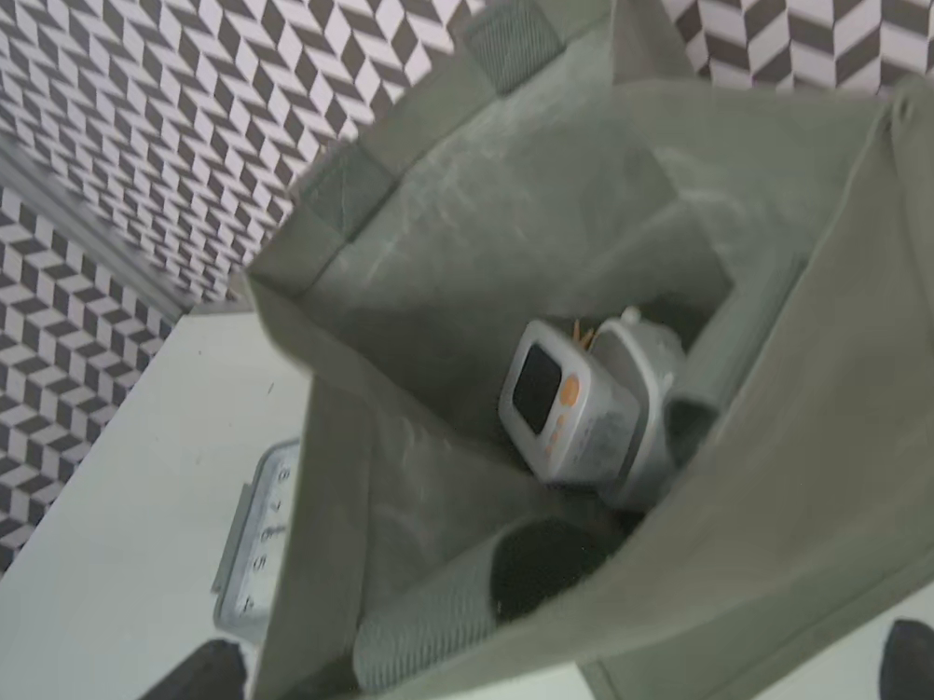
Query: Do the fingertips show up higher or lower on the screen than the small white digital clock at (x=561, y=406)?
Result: lower
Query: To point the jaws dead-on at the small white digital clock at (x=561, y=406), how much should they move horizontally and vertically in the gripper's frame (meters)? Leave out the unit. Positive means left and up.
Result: -0.023, -0.108
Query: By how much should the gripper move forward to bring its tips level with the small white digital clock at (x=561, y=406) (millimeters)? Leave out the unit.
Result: 219
